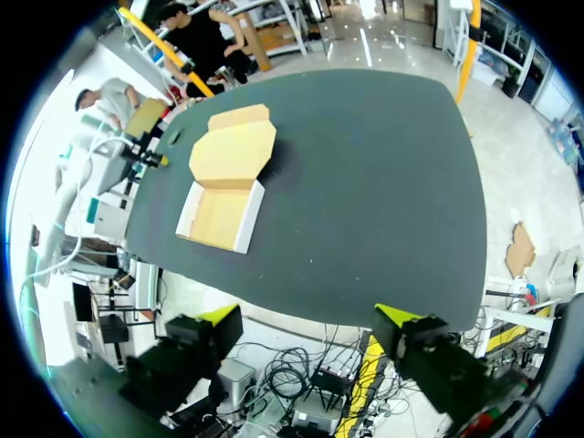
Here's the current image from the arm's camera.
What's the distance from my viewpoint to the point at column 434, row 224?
The point at column 434, row 224 has a depth from the camera of 28.5 cm.

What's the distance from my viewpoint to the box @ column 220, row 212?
The box @ column 220, row 212 has a depth from the camera of 41.2 cm.

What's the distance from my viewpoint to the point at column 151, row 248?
The point at column 151, row 248 has a depth from the camera of 48.0 cm.

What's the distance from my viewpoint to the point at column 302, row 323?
The point at column 302, row 323 has a depth from the camera of 99.0 cm.

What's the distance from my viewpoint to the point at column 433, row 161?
The point at column 433, row 161 has a depth from the camera of 30.7 cm.

